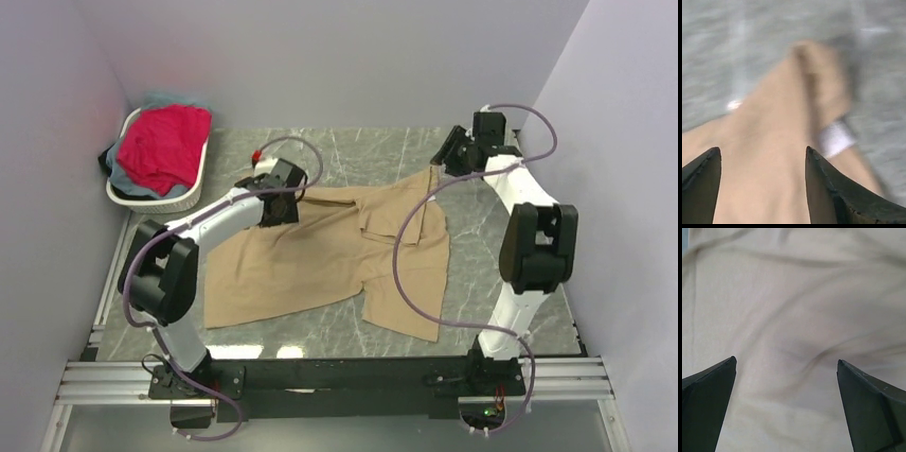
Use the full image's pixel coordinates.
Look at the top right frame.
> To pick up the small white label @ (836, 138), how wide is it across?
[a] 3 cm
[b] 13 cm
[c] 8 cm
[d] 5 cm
a
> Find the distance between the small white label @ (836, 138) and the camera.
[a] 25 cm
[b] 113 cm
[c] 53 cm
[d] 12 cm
a
